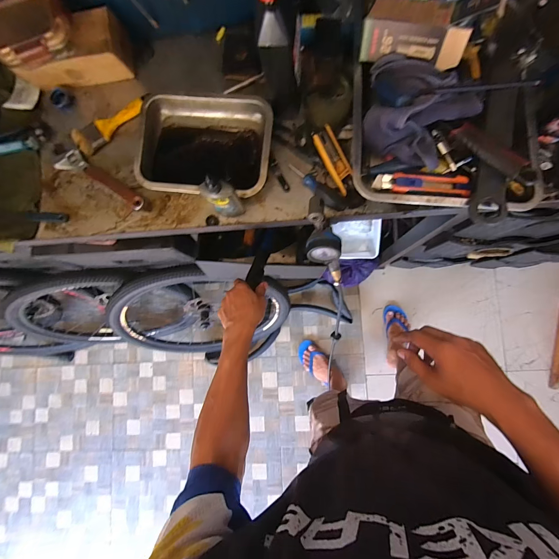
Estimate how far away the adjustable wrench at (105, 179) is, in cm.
60.7
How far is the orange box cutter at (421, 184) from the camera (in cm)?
45.3
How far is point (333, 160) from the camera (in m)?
0.537
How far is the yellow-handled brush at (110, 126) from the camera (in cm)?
62.0
